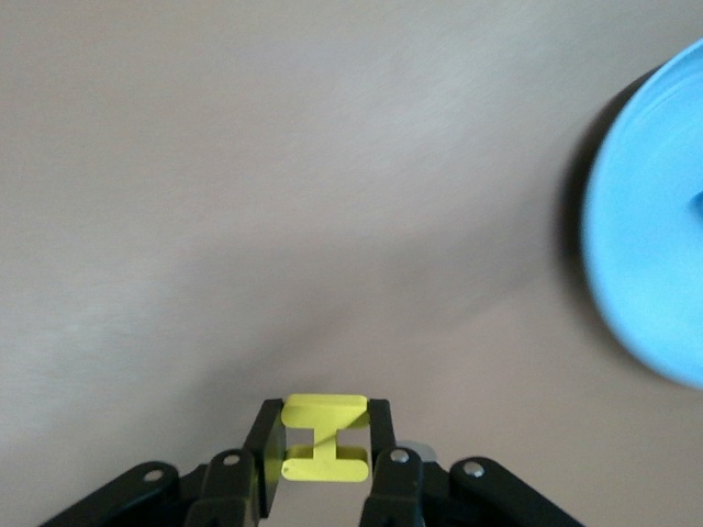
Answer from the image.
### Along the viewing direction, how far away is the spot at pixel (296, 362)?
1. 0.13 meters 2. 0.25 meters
2.

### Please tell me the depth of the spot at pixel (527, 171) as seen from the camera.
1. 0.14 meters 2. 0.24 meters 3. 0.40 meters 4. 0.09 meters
2.

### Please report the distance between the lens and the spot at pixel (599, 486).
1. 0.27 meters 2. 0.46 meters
1.

